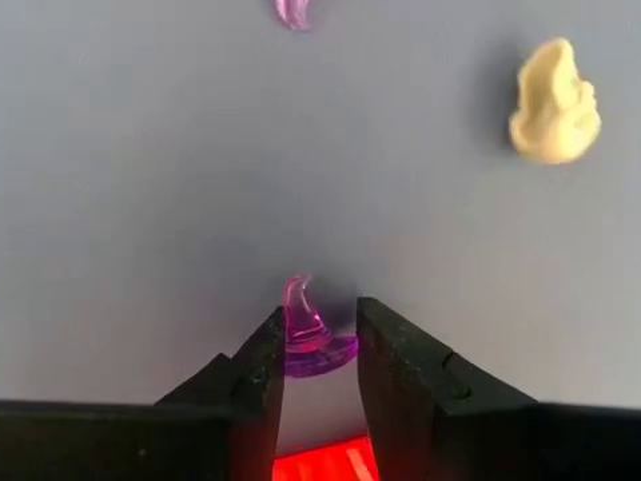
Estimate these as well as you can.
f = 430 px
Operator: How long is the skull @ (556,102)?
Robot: About 2.5 cm
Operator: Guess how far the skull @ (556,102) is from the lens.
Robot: About 8.6 cm
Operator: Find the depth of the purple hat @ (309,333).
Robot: About 10.8 cm
